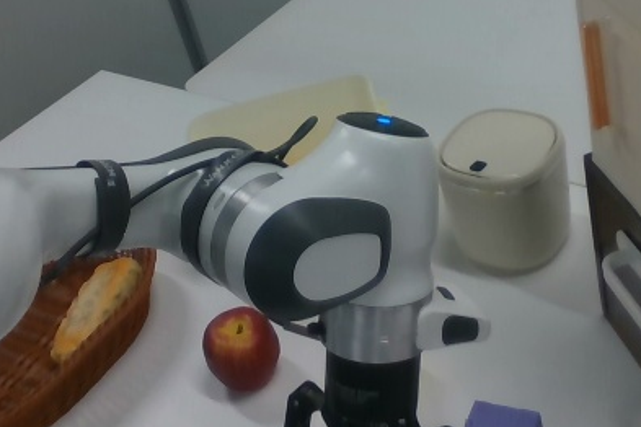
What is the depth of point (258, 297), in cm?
65.0
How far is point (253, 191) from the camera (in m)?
0.67
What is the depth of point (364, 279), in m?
0.67
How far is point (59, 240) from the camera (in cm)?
65.5
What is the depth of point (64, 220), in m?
0.66
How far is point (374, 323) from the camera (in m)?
0.72
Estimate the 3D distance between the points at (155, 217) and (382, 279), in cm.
16.9
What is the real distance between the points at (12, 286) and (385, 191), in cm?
26.4
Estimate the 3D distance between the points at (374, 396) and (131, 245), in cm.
21.4
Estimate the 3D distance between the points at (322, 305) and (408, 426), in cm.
16.7
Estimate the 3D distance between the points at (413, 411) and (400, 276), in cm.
12.5
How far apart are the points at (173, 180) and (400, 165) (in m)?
0.17
